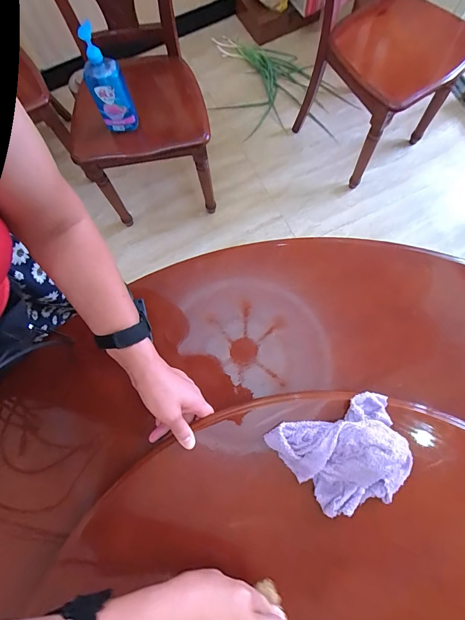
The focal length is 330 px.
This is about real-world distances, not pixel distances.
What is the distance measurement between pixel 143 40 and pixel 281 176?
0.693 meters

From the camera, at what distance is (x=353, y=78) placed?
1080 mm

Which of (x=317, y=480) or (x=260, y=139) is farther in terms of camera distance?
(x=260, y=139)

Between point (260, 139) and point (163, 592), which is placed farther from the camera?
point (260, 139)

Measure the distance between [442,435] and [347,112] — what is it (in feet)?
5.046

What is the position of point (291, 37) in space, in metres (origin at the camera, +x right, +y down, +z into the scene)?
(0.272, -1.265, 1.540)

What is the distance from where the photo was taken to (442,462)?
17.73 inches

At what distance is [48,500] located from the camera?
0.560 meters

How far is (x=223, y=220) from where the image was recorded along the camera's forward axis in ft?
4.833

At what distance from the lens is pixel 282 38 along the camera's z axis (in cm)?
155.9

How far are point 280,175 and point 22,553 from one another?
4.806 feet

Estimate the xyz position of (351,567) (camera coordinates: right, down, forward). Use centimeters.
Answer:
(14.7, 31.9, 41.1)

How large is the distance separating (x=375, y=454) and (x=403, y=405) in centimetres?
10.2

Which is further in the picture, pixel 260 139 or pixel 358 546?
pixel 260 139

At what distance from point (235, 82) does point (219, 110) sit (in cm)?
19.5

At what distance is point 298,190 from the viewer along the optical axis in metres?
1.435

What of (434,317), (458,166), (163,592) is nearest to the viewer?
(163,592)

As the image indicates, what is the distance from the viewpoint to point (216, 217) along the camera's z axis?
146.6 centimetres

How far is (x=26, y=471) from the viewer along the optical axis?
22.78 inches

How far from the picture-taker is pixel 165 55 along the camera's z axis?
3.656 ft

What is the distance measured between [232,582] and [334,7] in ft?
4.917

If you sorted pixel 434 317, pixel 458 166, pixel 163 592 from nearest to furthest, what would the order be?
pixel 163 592 < pixel 434 317 < pixel 458 166

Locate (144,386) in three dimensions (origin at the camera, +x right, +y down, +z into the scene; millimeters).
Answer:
(-112, 96, 420)
